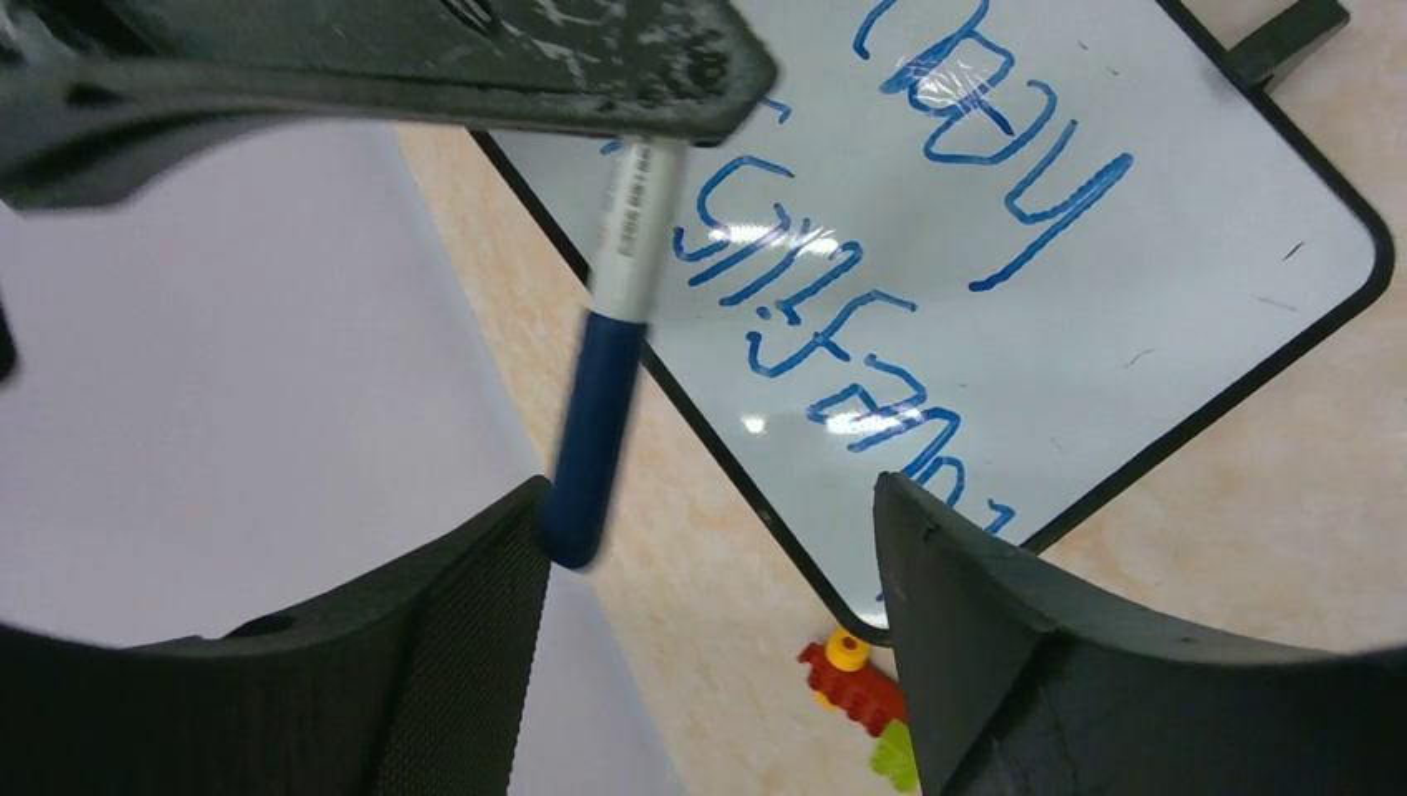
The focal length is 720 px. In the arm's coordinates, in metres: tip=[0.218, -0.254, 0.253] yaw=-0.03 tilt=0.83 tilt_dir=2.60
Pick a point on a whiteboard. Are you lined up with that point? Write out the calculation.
Whiteboard: pixel (1022, 241)
Going straight down, the gripper lands at: (987, 324)
Offset right in the image ≈ -0.002 m
Offset up in the image ≈ 0.023 m
Image right, in the arm's axes = (cos(yaw), sin(yaw)) = (cos(-0.03), sin(-0.03)) = (1.000, -0.030)
Image up, in the arm's axes = (-sin(yaw), cos(yaw)) = (0.030, 1.000)
Move = offset right × image right + offset up × image up = -0.002 × (1.000, -0.030) + 0.023 × (0.030, 1.000) = (-0.001, 0.023) m
Target = tip + move = (0.218, -0.254) + (-0.001, 0.023) = (0.217, -0.231) m
Distance to move = √((-0.001)² + 0.023²) = 0.023 m
Lined up (within 0.02 m)? 0.023 ≥ 0.02, so no
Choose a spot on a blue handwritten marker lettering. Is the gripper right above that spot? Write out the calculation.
Blue handwritten marker lettering: pixel (823, 340)
Going straight down, the gripper lands at: (987, 324)
Offset right in the image ≈ -0.040 m
Offset up in the image ≈ -0.007 m
Image right, in the arm's axes = (cos(yaw), sin(yaw)) = (cos(-0.03), sin(-0.03)) = (1.000, -0.030)
Image up, in the arm's axes = (-sin(yaw), cos(yaw)) = (0.030, 1.000)
Move = offset right × image right + offset up × image up = -0.040 × (1.000, -0.030) + (-0.007) × (0.030, 1.000) = (-0.040, -0.006) m
Target = tip + move = (0.218, -0.254) + (-0.040, -0.006) = (0.178, -0.260) m
Distance to move = √((-0.040)² + (-0.006)²) = 0.040 m
Lined up (within 0.02 m)? 0.040 ≥ 0.02, so no
